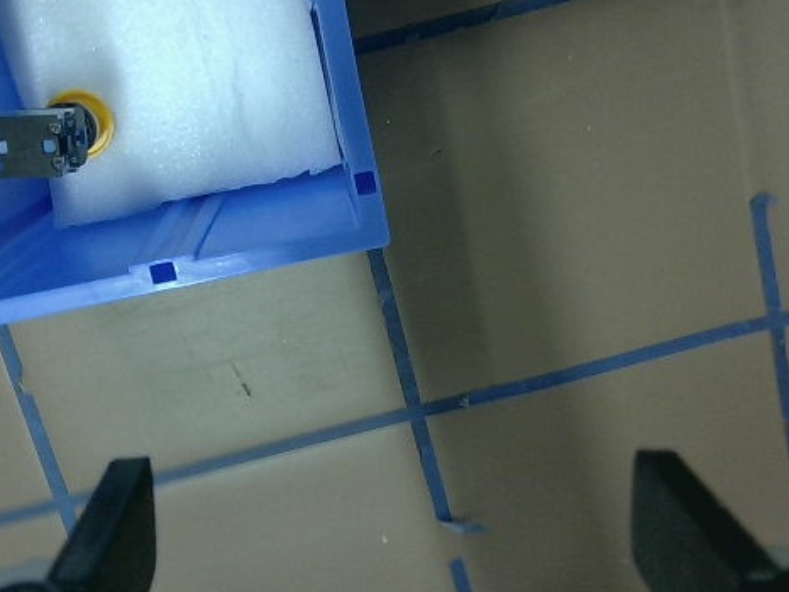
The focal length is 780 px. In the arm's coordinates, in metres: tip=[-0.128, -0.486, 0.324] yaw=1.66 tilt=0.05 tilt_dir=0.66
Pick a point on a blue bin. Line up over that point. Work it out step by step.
Blue bin: at (0, 263)
Where the gripper would land: (346, 260)
Gap right in the picture ≈ -0.168 m
Gap up in the picture ≈ -0.006 m
Picture right, in the arm's axes = (cos(yaw), sin(yaw)) = (cos(1.66), sin(1.66)) = (-0.089, 0.996)
Picture up, in the arm's axes = (-sin(yaw), cos(yaw)) = (-0.996, -0.089)
Move = gap right × picture right + gap up × picture up = -0.168 × (-0.089, 0.996) + (-0.006) × (-0.996, -0.089) = (0.021, -0.167) m
Target = tip + move = (-0.128, -0.486) + (0.021, -0.167) = (-0.107, -0.653) m
Length of the move = √(0.021² + (-0.167)²) = 0.168 m
Lined up before moving (within 0.02 m)? 0.168 ≥ 0.02, so no
